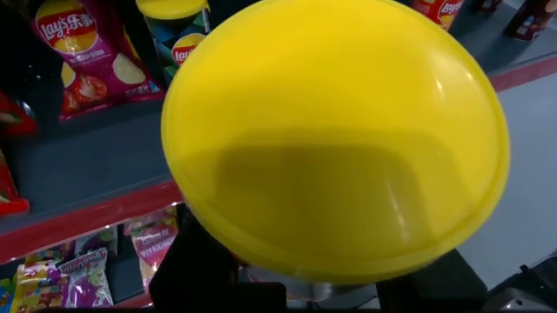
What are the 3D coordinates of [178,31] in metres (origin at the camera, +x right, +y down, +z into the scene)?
(-0.104, -0.130, 0.284)

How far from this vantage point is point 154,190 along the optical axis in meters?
0.376

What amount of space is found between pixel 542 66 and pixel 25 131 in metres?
1.006

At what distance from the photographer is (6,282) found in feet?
2.200

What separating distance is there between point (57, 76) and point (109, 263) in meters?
0.454

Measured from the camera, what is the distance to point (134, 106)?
474 millimetres

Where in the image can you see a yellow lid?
(336, 140)

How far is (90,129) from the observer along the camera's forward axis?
0.445 metres

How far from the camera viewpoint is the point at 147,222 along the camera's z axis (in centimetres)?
73.2

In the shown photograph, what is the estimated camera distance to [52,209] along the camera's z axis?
0.354 m

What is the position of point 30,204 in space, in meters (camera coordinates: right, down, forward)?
(-0.322, 0.057, 0.357)

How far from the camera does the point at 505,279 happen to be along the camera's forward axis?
0.436 metres

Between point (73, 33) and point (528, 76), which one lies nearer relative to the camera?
point (73, 33)

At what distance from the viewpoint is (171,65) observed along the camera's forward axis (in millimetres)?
322

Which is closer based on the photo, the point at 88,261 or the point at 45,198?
the point at 45,198

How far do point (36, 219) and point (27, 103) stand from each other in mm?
248

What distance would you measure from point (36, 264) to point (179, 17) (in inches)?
29.83
